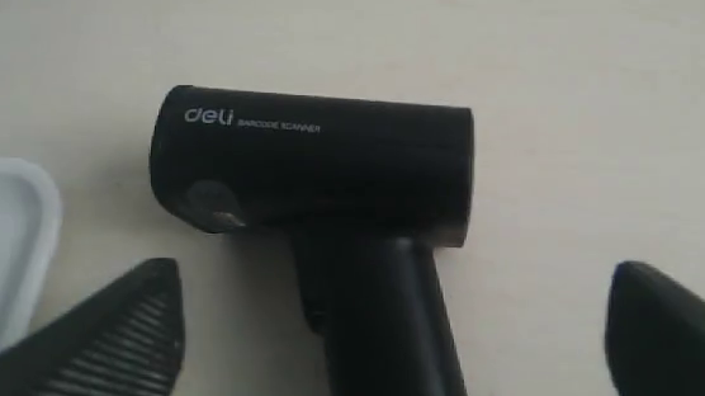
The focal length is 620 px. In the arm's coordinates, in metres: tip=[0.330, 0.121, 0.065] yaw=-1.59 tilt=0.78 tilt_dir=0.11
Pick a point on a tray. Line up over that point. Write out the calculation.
Tray: at (15, 231)
Going straight down, the gripper lands at: (420, 337)
Offset right in the picture ≈ -0.160 m
Offset up in the picture ≈ 0.044 m
Picture right, in the arm's axes = (cos(yaw), sin(yaw)) = (cos(-1.59), sin(-1.59)) = (-0.019, -1.000)
Picture up, in the arm's axes = (-sin(yaw), cos(yaw)) = (1.000, -0.019)
Move = offset right * picture right + offset up * picture up = -0.160 * (-0.019, -1.000) + 0.044 * (1.000, -0.019) = (0.047, 0.159) m
Goal = tip + move = (0.330, 0.121) + (0.047, 0.159) = (0.377, 0.280) m
Distance to move = sqrt(0.047^2 + 0.159^2) = 0.166 m
Lined up before moving (within 0.02 m)? 0.166 >= 0.02, so no
